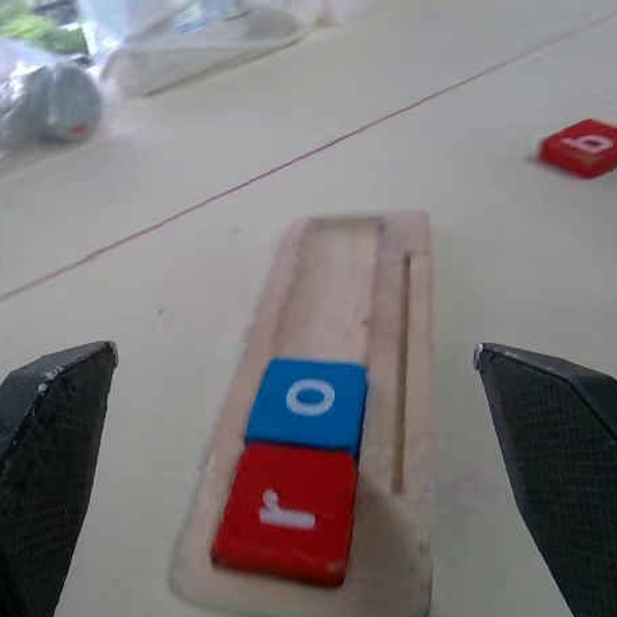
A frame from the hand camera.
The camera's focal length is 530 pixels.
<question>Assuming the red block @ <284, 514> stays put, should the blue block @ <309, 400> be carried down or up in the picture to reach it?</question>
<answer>down</answer>
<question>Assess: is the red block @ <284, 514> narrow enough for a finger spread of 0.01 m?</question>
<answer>no</answer>
